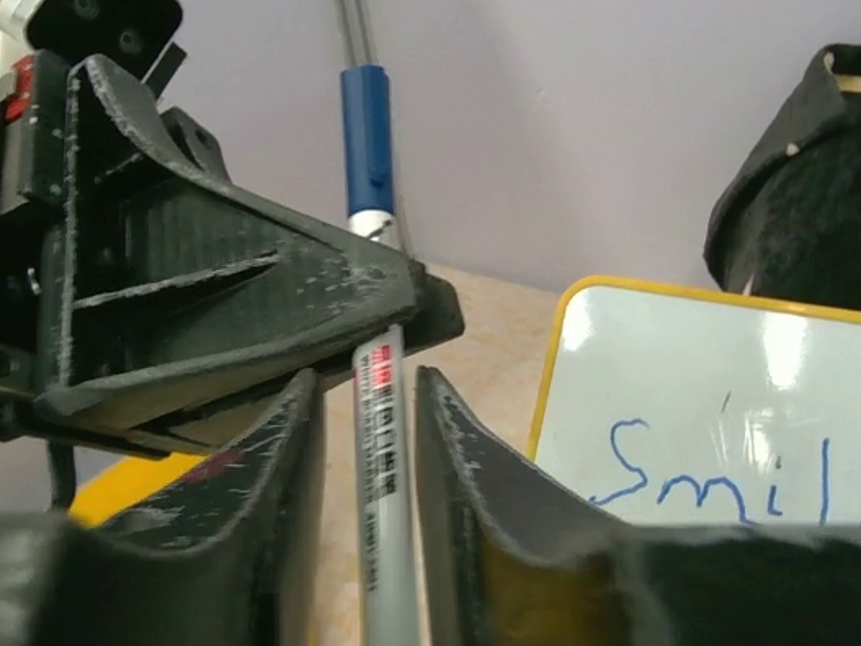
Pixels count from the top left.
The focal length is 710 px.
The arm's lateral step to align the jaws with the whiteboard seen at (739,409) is 18 centimetres right.
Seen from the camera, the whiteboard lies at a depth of 36 centimetres.
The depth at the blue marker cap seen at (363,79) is 17 centimetres.
